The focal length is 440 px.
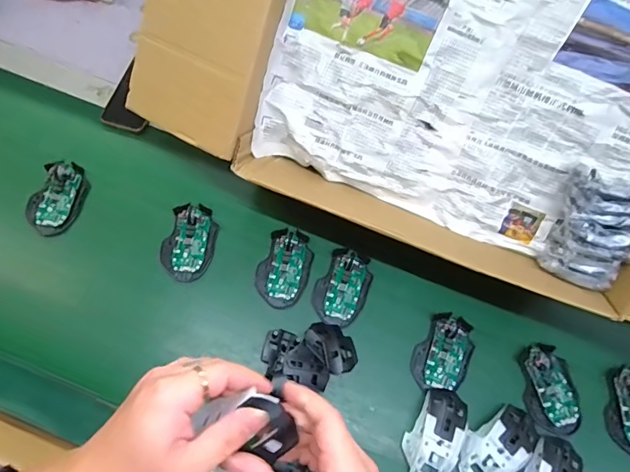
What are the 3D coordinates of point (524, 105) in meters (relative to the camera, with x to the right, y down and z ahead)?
(0.256, -0.160, 0.542)

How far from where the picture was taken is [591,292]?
551mm

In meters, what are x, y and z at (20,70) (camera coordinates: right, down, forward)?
(-0.503, -0.283, 0.738)

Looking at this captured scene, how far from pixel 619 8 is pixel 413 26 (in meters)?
0.217

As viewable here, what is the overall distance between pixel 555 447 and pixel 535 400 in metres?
0.058

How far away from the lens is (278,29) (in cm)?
52.6

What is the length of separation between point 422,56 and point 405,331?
0.367m

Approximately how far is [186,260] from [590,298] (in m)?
0.531

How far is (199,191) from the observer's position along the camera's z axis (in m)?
0.694

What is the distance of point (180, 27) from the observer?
52.8 cm

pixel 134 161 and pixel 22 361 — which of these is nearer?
pixel 22 361

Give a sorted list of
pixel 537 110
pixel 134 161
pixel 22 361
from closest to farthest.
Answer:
pixel 537 110
pixel 22 361
pixel 134 161

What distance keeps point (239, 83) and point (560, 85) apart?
14.82 inches

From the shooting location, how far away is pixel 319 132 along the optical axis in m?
0.588

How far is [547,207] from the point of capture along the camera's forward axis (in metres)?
0.575

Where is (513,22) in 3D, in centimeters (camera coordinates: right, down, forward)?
(22.7, -24.5, 50.7)

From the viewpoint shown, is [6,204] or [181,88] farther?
[6,204]

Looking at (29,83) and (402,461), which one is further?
(29,83)

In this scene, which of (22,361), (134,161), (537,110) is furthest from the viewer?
(134,161)

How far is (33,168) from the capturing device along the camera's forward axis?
646mm

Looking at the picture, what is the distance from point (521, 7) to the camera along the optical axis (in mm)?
497

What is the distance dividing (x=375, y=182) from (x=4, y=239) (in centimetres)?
53.5

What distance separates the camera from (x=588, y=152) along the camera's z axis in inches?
21.33
